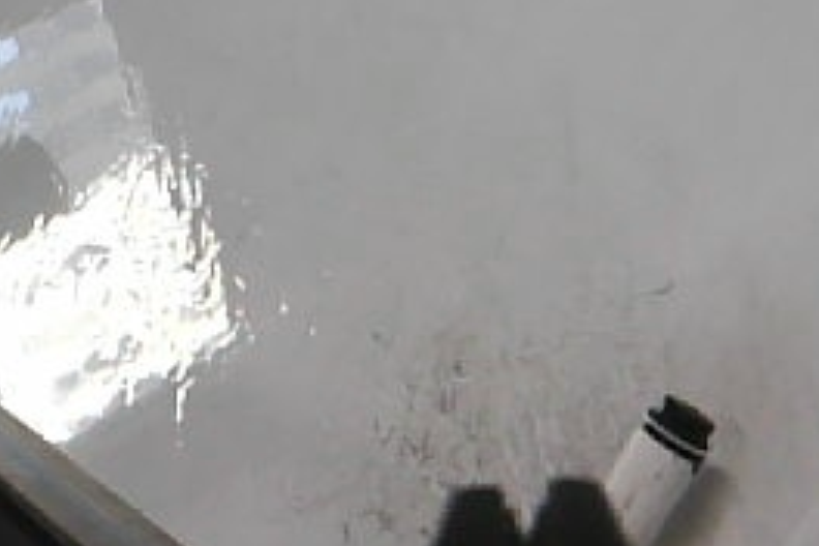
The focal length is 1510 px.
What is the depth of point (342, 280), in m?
0.463
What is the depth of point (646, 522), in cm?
34.6
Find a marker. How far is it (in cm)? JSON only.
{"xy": [656, 469], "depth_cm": 34.8}
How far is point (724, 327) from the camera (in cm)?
35.5
